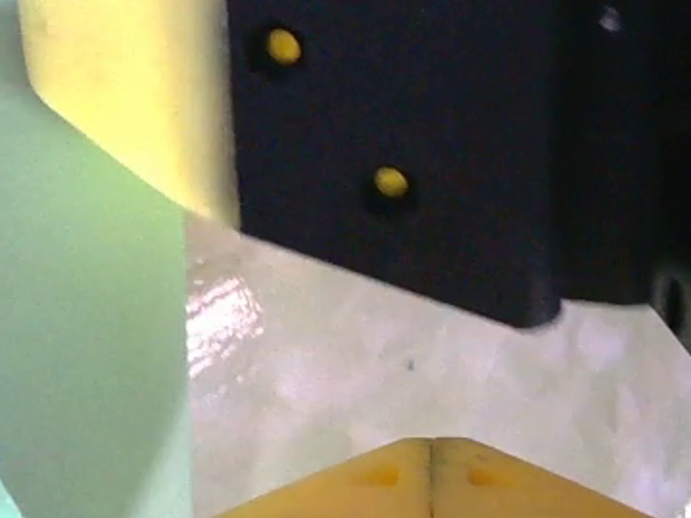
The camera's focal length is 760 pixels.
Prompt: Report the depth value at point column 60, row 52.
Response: 8.7 cm

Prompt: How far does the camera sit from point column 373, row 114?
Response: 7.0 cm

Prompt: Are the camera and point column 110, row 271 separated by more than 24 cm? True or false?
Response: false

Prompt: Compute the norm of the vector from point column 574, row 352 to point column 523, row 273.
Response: 13.0 cm

